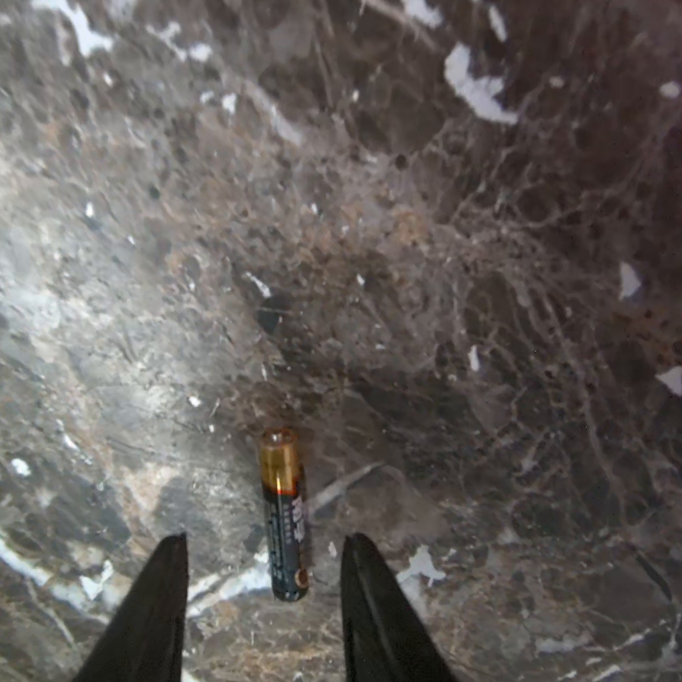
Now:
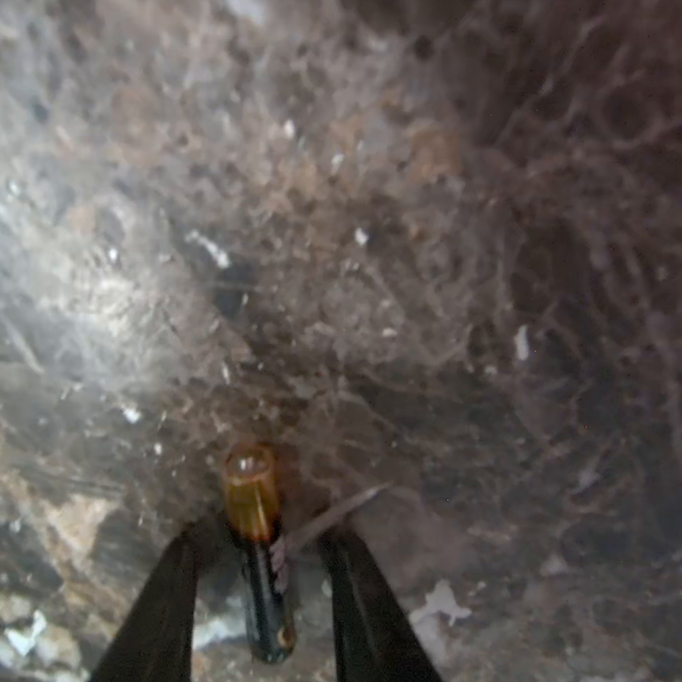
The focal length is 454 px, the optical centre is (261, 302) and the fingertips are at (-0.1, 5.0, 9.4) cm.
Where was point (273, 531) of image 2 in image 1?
[295, 490]
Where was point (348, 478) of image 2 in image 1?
[350, 457]
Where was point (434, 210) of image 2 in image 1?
[410, 264]
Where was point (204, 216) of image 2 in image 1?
[255, 262]
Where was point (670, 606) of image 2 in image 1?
[601, 576]
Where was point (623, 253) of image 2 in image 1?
[540, 297]
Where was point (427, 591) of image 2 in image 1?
[410, 554]
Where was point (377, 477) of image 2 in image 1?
[371, 456]
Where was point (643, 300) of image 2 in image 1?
[557, 330]
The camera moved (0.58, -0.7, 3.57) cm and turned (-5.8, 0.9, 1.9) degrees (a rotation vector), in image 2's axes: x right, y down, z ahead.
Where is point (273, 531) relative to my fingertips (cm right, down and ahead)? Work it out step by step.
In image 1: (295, 490)
Lens distortion: small
Corrected for the turn = (295, 490) rotated by (5.8, -0.9, -1.9) degrees = (292, 437)
Parallax in y = 437 − 531 = -94 px
Pixels from centre = 437 − 302 = 135 px
Depth = (focal length × move down − pixels from centre × move ahead) / parallax = (454 × (-0.7) − 135 × 3.57) / (-94) = (-317.8 − 481.95) / (-94) = -799.75 / (-94) = 8.5 cm
Right of the camera ≈ 0.2 cm
Down from the camera ≈ 4.0 cm
From the fingertips = (right, down, depth) − fingertips = (0.2, 4.0, 8.5) − (-0.1, 5.0, 9.4) = (0.3, -1.0, -0.9) cm
Would closing now pinch that exact spot? maybe
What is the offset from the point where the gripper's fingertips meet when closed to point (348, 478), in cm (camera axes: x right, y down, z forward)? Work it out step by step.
In image 1: (350, 457)
Lens distortion: small
Corrected for the turn = (350, 457) rotated by (5.8, -0.9, -1.9) degrees = (344, 404)
Parallax in y = 404 − 478 = -74 px
Pixels from centre = 404 − 302 = 102 px
Depth = (focal length × move down − pixels from centre × move ahead) / parallax = (454 × (-0.7) − 102 × 3.57) / (-74) = (-317.8 − 364.14) / (-74) = -681.94 / (-74) = 9.2 cm
Right of the camera ≈ 1.8 cm
Down from the camera ≈ 3.3 cm
From the fingertips = (right, down, depth) − fingertips = (1.8, 3.3, 9.2) − (-0.1, 5.0, 9.4) = (1.9, -1.7, -0.2) cm
Would closing now pinch that exact spot? maybe
